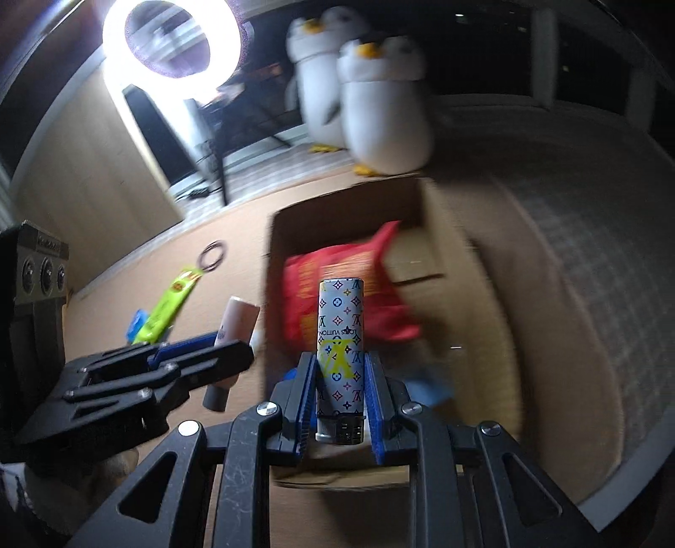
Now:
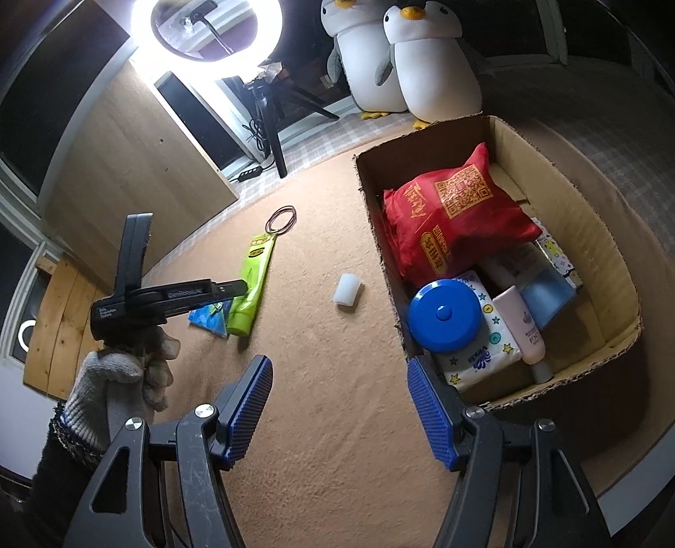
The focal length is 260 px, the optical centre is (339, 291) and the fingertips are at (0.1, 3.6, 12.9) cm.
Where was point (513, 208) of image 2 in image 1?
[394, 307]
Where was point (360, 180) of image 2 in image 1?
[271, 242]
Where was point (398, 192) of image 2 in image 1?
[299, 263]
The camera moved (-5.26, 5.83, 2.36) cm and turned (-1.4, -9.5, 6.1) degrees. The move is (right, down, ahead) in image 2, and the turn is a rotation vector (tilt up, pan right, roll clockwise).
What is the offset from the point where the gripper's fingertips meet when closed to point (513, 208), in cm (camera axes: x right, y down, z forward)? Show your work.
In image 1: (394, 307)
Lens distortion: too large to triangulate
Depth by eye ≈ 14.0 cm
Right of the camera ≈ 11.7 cm
Down from the camera ≈ -5.5 cm
Offset = (right, down, depth) − fingertips = (11.7, -5.5, 14.0) − (0.1, 3.6, 12.9) = (11.6, -9.1, 1.1) cm
Between the fingers? no
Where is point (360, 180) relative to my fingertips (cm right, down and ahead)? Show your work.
In image 1: (271, 242)
Lens distortion: too large to triangulate
Depth by eye ≈ 22.8 cm
Right of the camera ≈ 2.0 cm
Down from the camera ≈ -10.4 cm
Offset = (right, down, depth) − fingertips = (2.0, -10.4, 22.8) − (0.1, 3.6, 12.9) = (1.9, -14.0, 9.9) cm
Between the fingers? no
